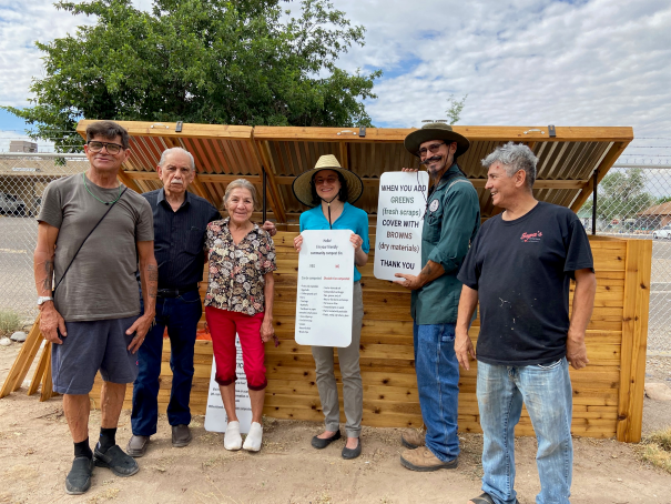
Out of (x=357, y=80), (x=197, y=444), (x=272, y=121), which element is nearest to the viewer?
(x=197, y=444)

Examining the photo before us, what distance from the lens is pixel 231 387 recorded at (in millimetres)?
3463

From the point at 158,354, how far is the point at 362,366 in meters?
1.77

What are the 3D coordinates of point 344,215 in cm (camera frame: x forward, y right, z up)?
(333, 7, 29)

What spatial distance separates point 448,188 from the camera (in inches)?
116

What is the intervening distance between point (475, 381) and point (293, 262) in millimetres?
1984

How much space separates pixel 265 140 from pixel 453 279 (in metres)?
2.21

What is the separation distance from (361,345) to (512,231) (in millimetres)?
1980

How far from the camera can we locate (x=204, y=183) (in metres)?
4.98

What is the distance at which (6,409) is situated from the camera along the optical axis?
13.6 feet

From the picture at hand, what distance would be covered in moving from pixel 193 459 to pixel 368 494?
143 cm

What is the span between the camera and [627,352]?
366 cm

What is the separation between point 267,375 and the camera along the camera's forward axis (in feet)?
13.1

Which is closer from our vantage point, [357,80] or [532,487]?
[532,487]

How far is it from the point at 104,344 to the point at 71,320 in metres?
0.28

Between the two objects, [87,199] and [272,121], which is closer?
[87,199]

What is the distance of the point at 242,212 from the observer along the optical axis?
3.27m

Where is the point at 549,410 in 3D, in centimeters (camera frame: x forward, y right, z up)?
(219, 113, -84)

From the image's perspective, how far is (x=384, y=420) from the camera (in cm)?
387

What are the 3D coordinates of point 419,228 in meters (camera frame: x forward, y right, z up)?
(3.31, 0.67, 0.19)

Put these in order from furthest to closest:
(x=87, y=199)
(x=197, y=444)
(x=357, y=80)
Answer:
1. (x=357, y=80)
2. (x=197, y=444)
3. (x=87, y=199)

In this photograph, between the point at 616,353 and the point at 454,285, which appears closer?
the point at 454,285

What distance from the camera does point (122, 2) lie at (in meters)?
13.4
